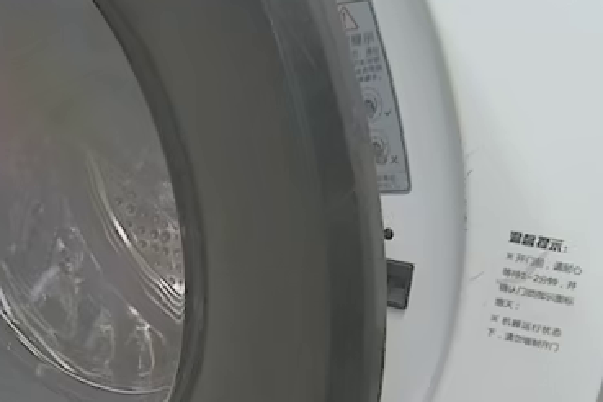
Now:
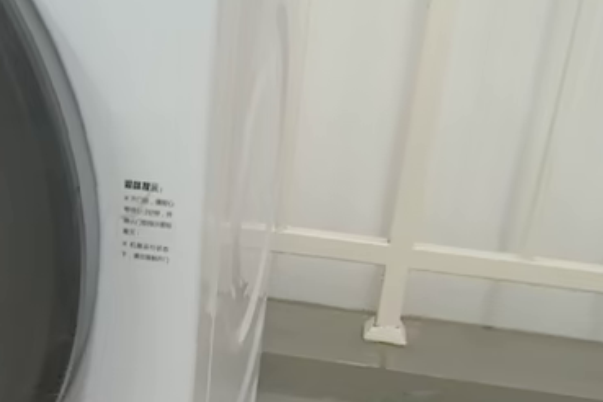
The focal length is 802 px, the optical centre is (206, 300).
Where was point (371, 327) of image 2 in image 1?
out of view
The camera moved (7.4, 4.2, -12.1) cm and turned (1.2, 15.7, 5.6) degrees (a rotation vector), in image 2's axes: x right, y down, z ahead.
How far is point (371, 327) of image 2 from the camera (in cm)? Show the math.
Same point in image 1: out of view, so can't triangulate
Depth ≈ 137.3 cm
